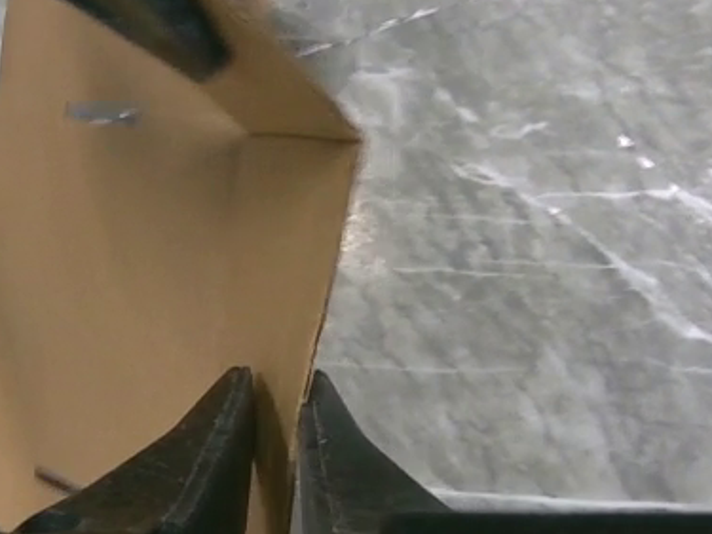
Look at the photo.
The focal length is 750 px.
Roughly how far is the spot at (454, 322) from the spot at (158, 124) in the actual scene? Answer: 4.7 inches
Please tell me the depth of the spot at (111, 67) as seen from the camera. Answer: 9.9 inches
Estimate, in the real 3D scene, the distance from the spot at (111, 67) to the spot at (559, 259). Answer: 6.6 inches
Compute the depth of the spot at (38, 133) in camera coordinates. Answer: 9.8 inches
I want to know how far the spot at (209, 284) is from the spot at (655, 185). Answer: 6.2 inches
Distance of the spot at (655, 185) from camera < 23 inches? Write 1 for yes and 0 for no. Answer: 1
